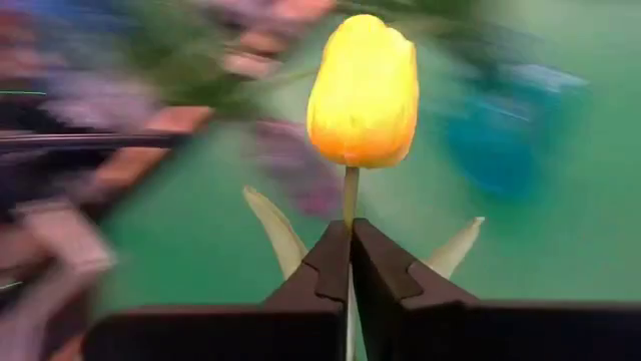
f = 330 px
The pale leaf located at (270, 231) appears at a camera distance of 37 centimeters.
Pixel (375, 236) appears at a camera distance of 9 centimeters.
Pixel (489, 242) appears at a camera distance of 25 centimeters.
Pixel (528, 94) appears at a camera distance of 30 centimeters.
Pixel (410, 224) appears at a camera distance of 29 centimeters.
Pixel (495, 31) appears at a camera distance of 36 centimeters.
